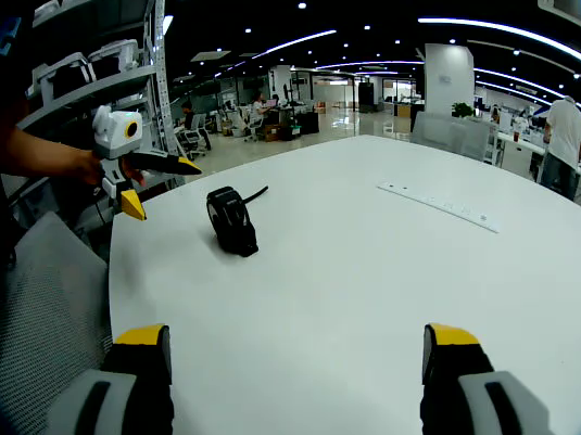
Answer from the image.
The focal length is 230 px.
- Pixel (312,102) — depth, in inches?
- Estimated at 197.6 inches.
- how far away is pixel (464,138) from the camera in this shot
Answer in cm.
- Depth: 87.6 centimeters.
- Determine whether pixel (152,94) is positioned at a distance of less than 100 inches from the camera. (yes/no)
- Yes.
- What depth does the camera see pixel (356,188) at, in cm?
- I'd estimate 50.7 centimeters.
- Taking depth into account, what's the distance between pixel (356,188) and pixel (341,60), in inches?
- About 255.2 inches.
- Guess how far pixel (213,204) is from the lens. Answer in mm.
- 327 millimeters from the camera.
